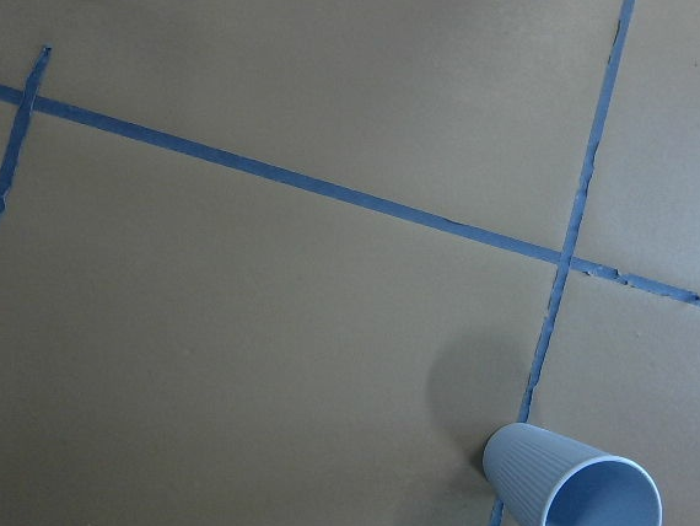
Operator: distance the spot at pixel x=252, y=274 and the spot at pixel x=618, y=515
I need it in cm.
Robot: ~29.6 cm
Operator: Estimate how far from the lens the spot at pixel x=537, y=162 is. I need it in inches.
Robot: ~17.4 in
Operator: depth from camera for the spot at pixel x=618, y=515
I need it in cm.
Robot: ~38.0 cm
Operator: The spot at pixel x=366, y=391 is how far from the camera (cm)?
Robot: ~42.3 cm
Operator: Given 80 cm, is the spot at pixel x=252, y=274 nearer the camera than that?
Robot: Yep
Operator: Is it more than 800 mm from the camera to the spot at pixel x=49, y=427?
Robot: Nope
